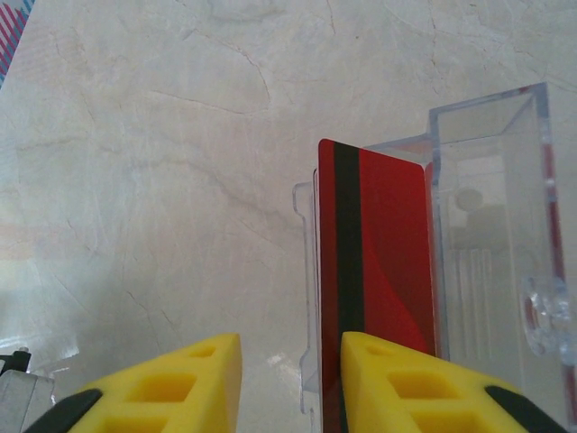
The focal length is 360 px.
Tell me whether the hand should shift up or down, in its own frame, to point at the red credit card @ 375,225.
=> up
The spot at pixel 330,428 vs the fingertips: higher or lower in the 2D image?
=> lower
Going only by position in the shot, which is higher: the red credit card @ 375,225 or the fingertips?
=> the red credit card @ 375,225
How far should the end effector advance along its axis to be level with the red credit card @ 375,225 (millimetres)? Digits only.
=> 24
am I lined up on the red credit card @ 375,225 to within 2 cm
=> no
